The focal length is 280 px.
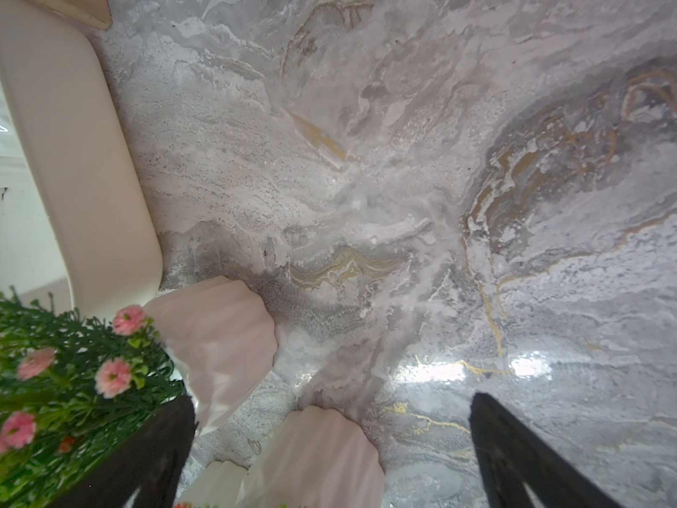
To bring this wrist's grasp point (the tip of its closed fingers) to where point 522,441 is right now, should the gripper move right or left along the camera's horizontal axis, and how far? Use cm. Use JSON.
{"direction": "right", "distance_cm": 5.2}

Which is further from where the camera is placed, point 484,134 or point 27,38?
point 27,38

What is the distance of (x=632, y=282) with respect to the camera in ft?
0.480

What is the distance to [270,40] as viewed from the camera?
18.3cm

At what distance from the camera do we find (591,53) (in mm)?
135

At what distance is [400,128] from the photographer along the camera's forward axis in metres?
0.168

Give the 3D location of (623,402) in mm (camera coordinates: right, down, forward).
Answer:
(150, 73, 157)

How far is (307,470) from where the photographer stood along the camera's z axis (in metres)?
0.169

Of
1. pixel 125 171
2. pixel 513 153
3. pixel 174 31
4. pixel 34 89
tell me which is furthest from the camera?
pixel 125 171

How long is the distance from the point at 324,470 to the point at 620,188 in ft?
0.693

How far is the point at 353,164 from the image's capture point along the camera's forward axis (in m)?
0.180

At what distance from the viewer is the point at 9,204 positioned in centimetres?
31.4

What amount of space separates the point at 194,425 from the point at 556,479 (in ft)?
0.344

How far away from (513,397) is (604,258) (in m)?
0.087

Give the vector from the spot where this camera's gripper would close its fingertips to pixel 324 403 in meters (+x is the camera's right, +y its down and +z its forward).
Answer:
(-0.008, 0.058, 0.126)

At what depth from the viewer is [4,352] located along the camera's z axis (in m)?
0.093

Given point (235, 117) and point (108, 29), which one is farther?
point (108, 29)

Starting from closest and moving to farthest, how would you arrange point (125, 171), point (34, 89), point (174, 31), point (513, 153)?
point (513, 153) → point (34, 89) → point (174, 31) → point (125, 171)

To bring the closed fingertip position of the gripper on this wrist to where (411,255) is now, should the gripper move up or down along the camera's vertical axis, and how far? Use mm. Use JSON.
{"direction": "up", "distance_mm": 48}

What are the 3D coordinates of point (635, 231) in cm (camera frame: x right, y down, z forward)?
(14.3, -1.0, 14.2)

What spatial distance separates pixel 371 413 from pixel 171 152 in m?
0.246

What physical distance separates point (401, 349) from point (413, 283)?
4.3 cm

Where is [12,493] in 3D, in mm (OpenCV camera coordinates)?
(-117, 80, 99)

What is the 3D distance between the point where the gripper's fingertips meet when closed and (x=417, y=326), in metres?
0.105

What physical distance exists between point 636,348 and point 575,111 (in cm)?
11.6

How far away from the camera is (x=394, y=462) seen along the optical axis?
0.211m

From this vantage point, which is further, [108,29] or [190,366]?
[108,29]
